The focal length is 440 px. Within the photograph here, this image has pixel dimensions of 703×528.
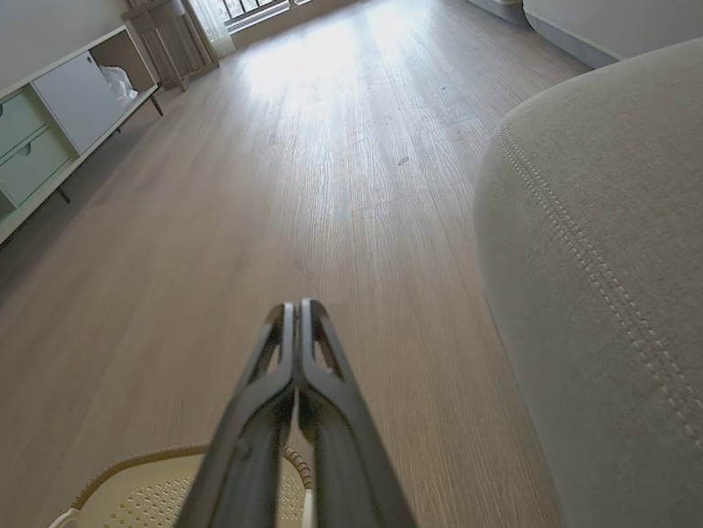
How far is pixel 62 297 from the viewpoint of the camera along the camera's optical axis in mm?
1178

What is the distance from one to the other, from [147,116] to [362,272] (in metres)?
2.34

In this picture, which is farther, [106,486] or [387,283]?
[387,283]

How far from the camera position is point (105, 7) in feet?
8.71

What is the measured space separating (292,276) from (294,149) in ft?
2.15

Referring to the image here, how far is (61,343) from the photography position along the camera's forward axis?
1005 mm

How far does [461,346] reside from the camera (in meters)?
0.68

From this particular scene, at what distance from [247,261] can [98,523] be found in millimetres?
626

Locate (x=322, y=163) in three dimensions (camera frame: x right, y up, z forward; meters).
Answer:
(-0.087, 0.293, 1.293)

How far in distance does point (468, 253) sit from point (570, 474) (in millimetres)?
510

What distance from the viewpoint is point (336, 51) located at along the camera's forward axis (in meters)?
2.22

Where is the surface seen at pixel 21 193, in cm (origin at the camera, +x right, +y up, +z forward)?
(-111.4, 23.5, 135.8)

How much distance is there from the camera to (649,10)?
32.17 inches

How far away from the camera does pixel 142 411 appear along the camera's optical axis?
0.76m

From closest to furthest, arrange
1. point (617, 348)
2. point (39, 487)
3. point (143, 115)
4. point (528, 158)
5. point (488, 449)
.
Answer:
1. point (617, 348)
2. point (528, 158)
3. point (488, 449)
4. point (39, 487)
5. point (143, 115)

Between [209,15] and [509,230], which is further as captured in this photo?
[209,15]

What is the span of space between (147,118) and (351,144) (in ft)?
6.00

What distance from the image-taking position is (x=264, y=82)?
2.27 m

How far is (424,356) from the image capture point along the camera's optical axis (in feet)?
2.25

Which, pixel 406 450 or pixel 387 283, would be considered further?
pixel 387 283

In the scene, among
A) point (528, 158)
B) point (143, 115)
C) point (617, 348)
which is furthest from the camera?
point (143, 115)

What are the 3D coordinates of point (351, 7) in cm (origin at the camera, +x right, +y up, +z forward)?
(0.5, 177.8, 302.1)

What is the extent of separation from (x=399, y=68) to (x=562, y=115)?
1434 mm
